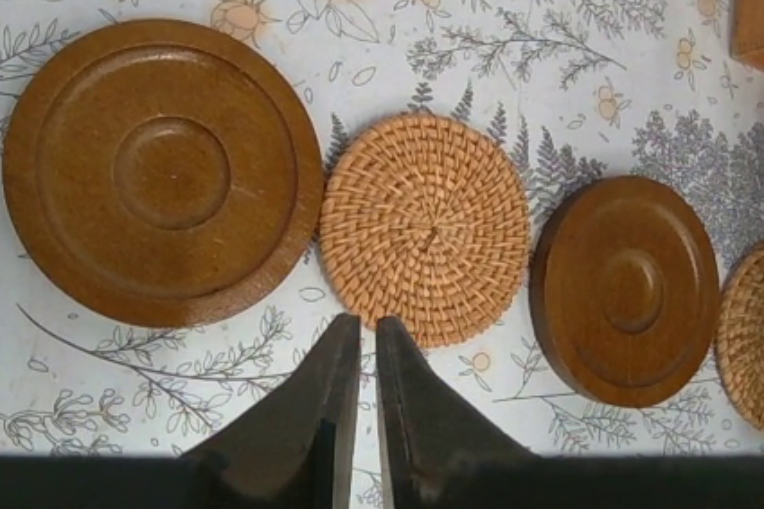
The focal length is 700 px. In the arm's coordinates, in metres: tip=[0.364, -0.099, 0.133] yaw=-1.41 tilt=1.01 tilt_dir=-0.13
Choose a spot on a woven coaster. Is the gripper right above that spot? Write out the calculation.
Woven coaster: at (423, 213)
Where the gripper would land: (238, 313)
Offset right in the image ≈ 0.076 m
Offset up in the image ≈ 0.040 m
Image right, in the arm's axes = (cos(yaw), sin(yaw)) = (cos(-1.41), sin(-1.41)) = (0.160, -0.987)
Image up, in the arm's axes = (-sin(yaw), cos(yaw)) = (0.987, 0.160)
Move = offset right × image right + offset up × image up = 0.076 × (0.160, -0.987) + 0.040 × (0.987, 0.160) = (0.052, -0.069) m
New position = tip + move = (0.364, -0.099) + (0.052, -0.069) = (0.416, -0.168) m
Distance to move = √(0.052² + (-0.069)²) = 0.086 m
Lined up (within 0.02 m)? 0.086 ≥ 0.02, so no
